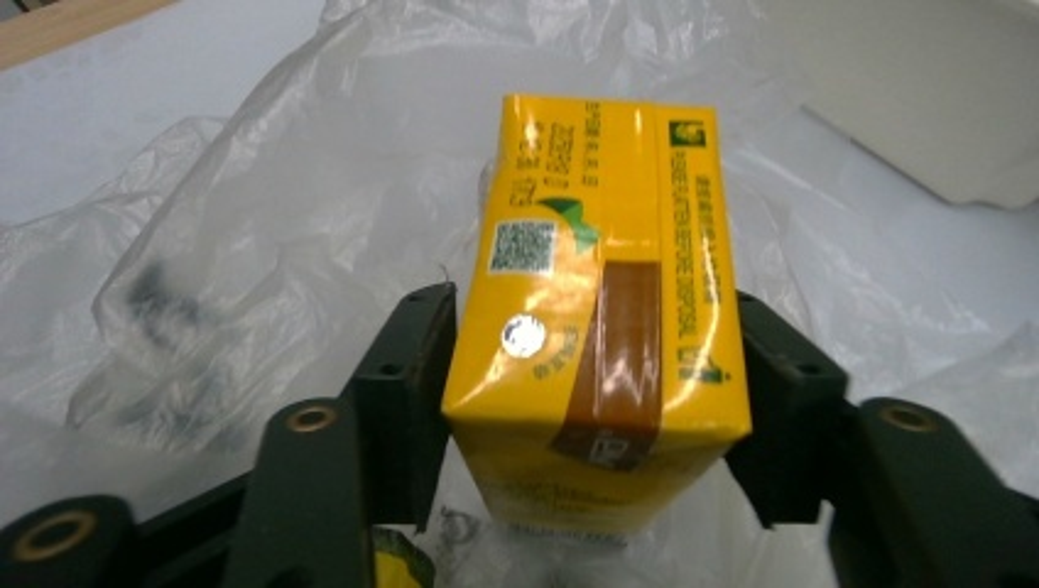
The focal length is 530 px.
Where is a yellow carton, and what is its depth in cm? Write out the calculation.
Pixel: (601, 295)
Endpoints: (467, 309), (738, 326)
Span in pixels = sqrt((738 - 467)^2 + (326 - 309)^2) = 272 px
Real span: about 3.6 cm
Distance = focal length * real span / span in pixels = 530 * 3.6 / 272 = 7.0 cm
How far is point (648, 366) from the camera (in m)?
0.067
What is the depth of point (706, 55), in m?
0.260
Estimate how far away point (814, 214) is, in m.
0.215
